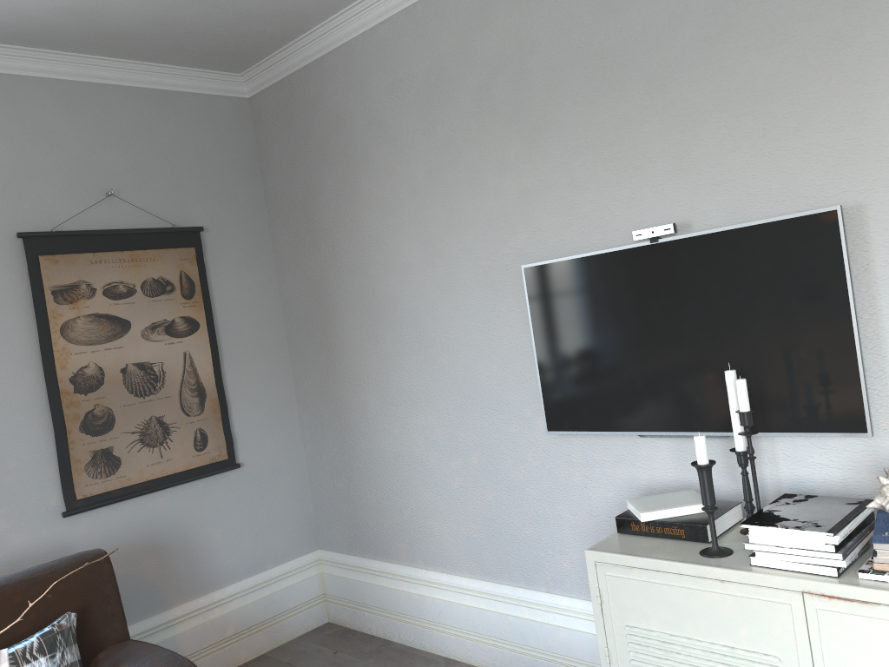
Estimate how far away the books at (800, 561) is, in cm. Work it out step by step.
Edges: (749, 558), (870, 539)
Physical size ≈ 29.0 cm
Apparent size = sqrt((870 - 749)^2 + (558 - 539)^2) = 122 px
Focal length ≈ 770 px
Distance = focal length * physical size / apparent size = 770 * 29.0 / 122 = 183.0 cm
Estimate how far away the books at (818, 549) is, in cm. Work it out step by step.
Edges: (740, 531), (874, 518)
Physical size ≈ 32.0 cm
Apparent size = sqrt((874 - 740)^2 + (531 - 518)^2) = 135 px
Distance = focal length * physical size / apparent size = 770 * 32.0 / 135 = 182.5 cm
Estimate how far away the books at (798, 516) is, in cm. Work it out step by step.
Edges: (742, 524), (870, 499)
Physical size ≈ 31.0 cm
Apparent size = sqrt((870 - 742)^2 + (524 - 499)^2) = 130 px
Distance = focal length * physical size / apparent size = 770 * 31.0 / 130 = 183.6 cm
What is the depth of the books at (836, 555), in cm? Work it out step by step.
Edges: (744, 547), (874, 519)
Physical size ≈ 31.6 cm
Apparent size = sqrt((874 - 744)^2 + (547 - 519)^2) = 133 px
Distance = focal length * physical size / apparent size = 770 * 31.6 / 133 = 182.9 cm
